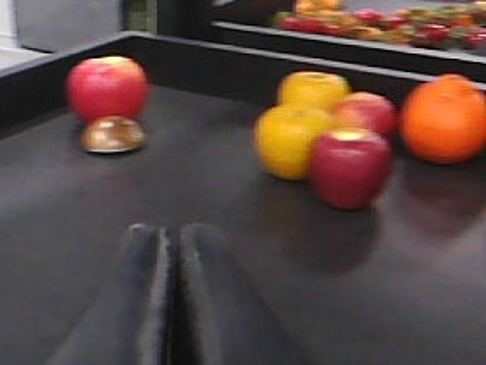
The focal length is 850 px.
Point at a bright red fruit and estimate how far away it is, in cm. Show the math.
Location: (109, 85)
Opposite edges: (68, 91), (147, 84)
Size in the image = √((147 − 68)² + (91 − 84)²) = 79 px
Actual size ≈ 9.5 cm
Depth = focal length × actual size / size in the image = 850 × 9.5 / 79 = 102.2 cm
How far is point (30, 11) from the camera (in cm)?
236.3
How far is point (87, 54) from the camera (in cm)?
114.1
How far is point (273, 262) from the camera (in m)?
0.720
